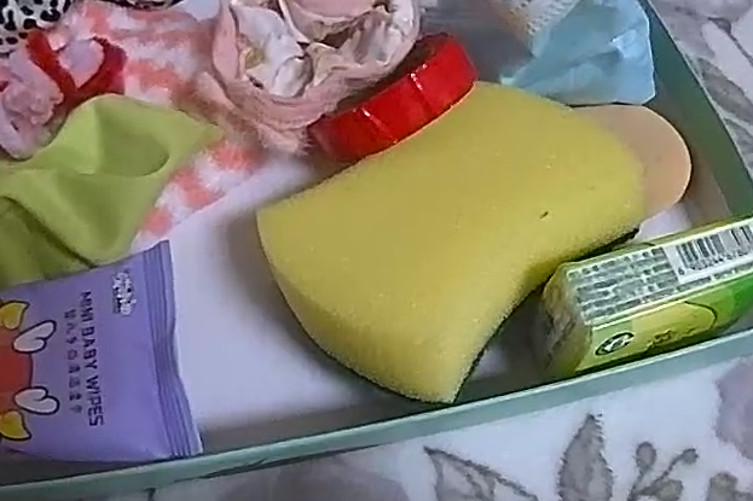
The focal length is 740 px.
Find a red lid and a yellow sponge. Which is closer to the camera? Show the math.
Red lid: pixel (400, 109), depth ≈ 20.8 cm
Yellow sponge: pixel (442, 236), depth ≈ 18.4 cm
Comparison: 18.4 < 20.8
Closer to the camera: yellow sponge
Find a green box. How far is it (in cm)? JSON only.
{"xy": [660, 302], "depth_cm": 17.4}
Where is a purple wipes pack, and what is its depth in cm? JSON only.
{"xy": [44, 374], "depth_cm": 18.5}
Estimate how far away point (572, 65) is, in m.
0.217
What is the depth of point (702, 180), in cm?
23.5
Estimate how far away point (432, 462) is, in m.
0.208
